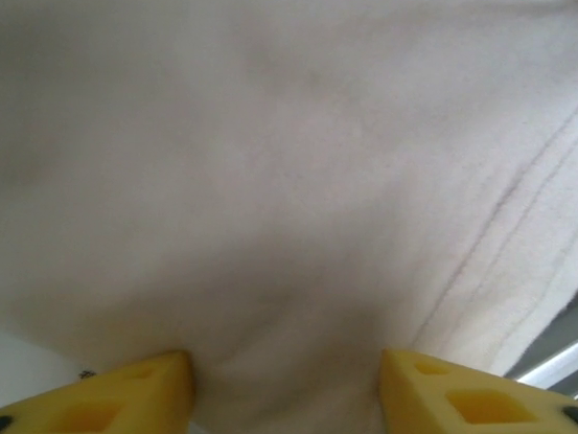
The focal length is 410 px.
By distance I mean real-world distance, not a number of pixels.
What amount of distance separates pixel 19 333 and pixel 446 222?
98 millimetres

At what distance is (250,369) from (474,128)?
2.96 inches

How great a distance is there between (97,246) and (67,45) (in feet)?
0.13

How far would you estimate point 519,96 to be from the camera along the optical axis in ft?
0.31

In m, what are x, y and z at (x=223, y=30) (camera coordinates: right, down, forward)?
(-0.013, -0.036, 0.079)

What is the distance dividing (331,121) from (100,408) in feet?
0.23

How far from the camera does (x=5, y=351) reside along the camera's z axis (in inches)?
3.34

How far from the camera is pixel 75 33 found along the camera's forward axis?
7.4cm

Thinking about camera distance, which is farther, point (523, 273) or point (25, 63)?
point (523, 273)

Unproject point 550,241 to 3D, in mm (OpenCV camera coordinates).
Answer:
(65, 6, 102)

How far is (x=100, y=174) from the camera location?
79 mm

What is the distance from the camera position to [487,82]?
92 millimetres

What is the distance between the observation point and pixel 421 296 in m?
0.10

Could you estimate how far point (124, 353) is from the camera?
0.09m

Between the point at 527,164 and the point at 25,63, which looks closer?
the point at 25,63

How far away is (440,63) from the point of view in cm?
8.9

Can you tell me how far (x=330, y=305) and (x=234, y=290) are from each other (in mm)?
22

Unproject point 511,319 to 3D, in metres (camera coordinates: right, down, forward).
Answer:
(0.057, 0.026, 0.104)

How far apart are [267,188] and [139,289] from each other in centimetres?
3.4

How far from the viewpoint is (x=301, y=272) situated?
9.1 cm
